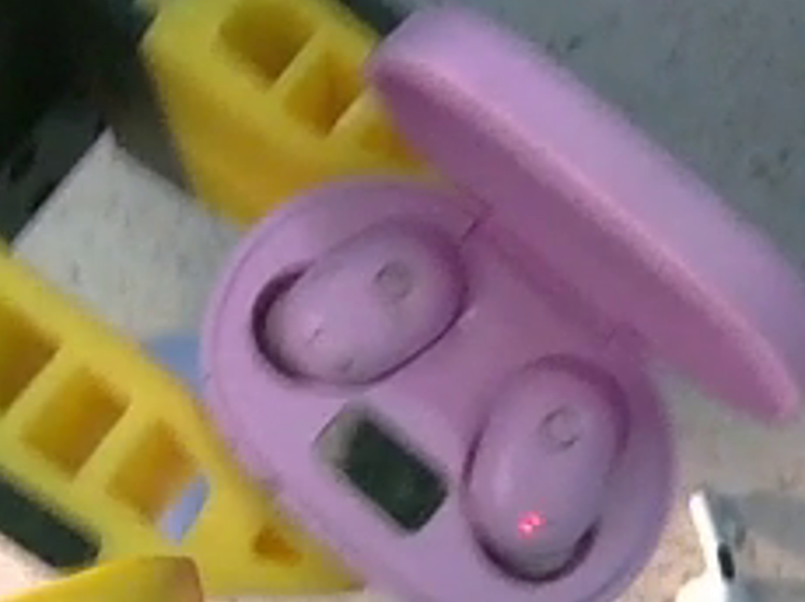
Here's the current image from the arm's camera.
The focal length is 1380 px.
<question>If the robot must push one through a tight opening, which is the riskier choice, the lilac case at <607, 260> or the lilac earbud at <372, 299>?</question>
<answer>the lilac case</answer>
<question>Does nudging the lilac earbud at <372, 299> on its left side, as the camera sees it, move it closer or farther, relative to the pink earbud at <544, 453>?</question>
<answer>closer</answer>
<question>Is it a mistake to think the lilac case at <607, 260> is smaller in real life than the lilac earbud at <372, 299>?</question>
<answer>yes</answer>
<question>Which of the pink earbud at <544, 453> or the lilac earbud at <372, 299> sits with a smaller gap to the image's lower border?</question>
<answer>the pink earbud</answer>
<question>Which object has less sideways clearance from the picture's right border, the pink earbud at <544, 453> or the lilac earbud at <372, 299>?</question>
<answer>the pink earbud</answer>
